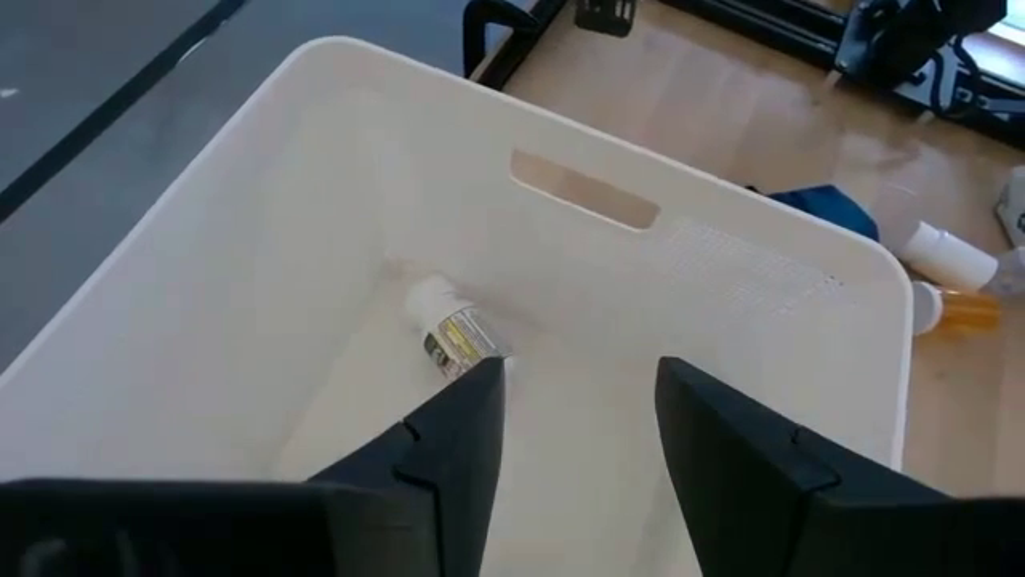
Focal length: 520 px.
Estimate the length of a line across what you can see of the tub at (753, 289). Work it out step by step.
True size ≈ 32.3 cm
Opposite edges: (117, 247), (906, 405)
Size in the image = √((906 - 117)² + (405 - 247)²) = 805 px
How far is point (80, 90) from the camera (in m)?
1.491
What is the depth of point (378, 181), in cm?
33.8
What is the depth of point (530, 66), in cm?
55.2
